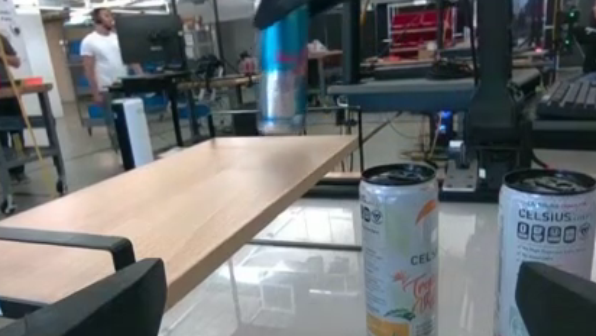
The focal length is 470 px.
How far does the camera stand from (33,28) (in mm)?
4238

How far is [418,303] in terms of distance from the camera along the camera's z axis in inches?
13.67

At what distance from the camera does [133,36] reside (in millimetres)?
3771

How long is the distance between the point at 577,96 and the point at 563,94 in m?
0.049

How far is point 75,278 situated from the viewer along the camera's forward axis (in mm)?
234

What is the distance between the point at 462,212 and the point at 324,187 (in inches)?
9.71

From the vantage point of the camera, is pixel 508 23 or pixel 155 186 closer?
pixel 155 186

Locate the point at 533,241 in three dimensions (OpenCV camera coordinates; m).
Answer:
(0.144, 0.045, 0.284)

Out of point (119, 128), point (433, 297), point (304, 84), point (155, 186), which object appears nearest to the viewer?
point (433, 297)

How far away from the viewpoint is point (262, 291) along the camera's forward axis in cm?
52.2

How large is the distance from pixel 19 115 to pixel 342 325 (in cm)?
363.5

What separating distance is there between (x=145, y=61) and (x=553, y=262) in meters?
3.945

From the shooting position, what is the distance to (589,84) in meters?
1.276

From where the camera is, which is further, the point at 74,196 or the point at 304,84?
the point at 304,84

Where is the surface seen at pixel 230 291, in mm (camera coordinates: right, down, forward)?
(-77, 142, 530)

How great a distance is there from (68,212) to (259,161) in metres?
0.185

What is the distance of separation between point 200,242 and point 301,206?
1.696 feet

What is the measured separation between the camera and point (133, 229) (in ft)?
1.013

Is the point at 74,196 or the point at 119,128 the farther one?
the point at 119,128

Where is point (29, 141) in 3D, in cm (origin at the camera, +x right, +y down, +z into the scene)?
(-210.6, -20.6, 368.2)

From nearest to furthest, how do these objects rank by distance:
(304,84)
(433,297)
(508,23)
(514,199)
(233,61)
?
(514,199)
(433,297)
(304,84)
(508,23)
(233,61)

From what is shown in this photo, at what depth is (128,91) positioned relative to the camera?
145.68 inches

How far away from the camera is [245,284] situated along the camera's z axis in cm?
54.2
